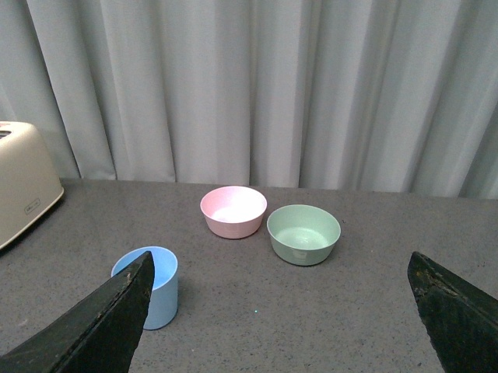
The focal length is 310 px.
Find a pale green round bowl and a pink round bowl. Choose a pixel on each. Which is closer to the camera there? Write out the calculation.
Pale green round bowl: at (305, 232), depth: about 55.2 cm
Pink round bowl: at (232, 210), depth: about 61.2 cm
Depths: 55.2 < 61.2
Closer to the camera: pale green round bowl
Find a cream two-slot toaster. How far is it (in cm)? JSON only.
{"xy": [32, 188], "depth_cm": 55.2}
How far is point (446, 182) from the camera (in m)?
0.684
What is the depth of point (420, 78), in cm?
58.1
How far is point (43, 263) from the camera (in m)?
0.493
